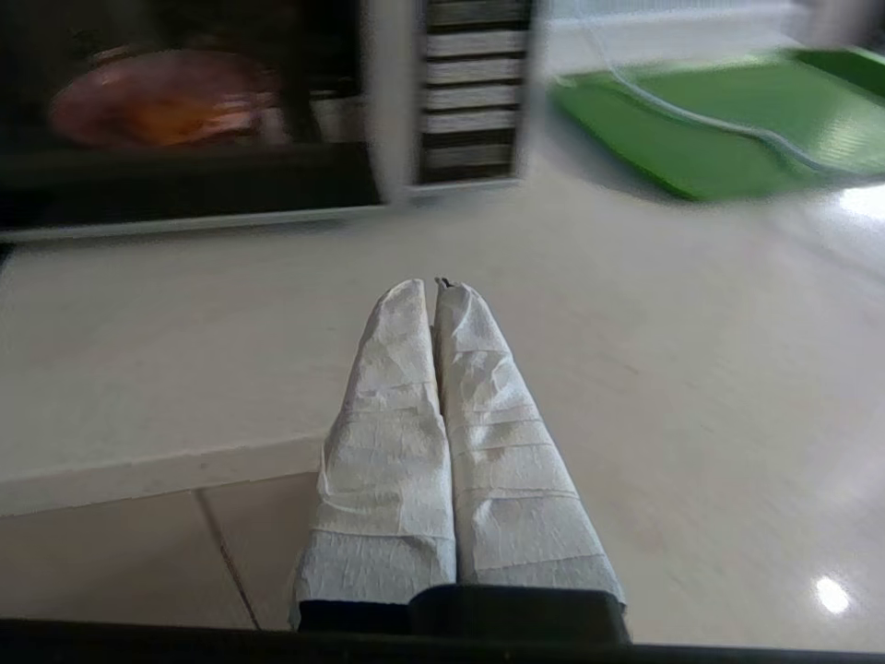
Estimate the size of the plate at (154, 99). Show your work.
Physical size ≈ 15.9 cm
Endpoints: (49, 109), (273, 89)
Size in pixels = √((273 - 49)² + (109 - 89)²) = 225 px
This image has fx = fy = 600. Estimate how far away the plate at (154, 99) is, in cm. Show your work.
Depth = focal length × physical size / size in pixels = 600 × 15.9 / 225 = 42.4 cm
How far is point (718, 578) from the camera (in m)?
0.308
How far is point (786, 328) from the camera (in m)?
0.439
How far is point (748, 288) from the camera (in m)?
0.474
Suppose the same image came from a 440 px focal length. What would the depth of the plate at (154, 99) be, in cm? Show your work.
Depth = focal length × physical size / size in pixels = 440 × 15.9 / 225 = 31.1 cm
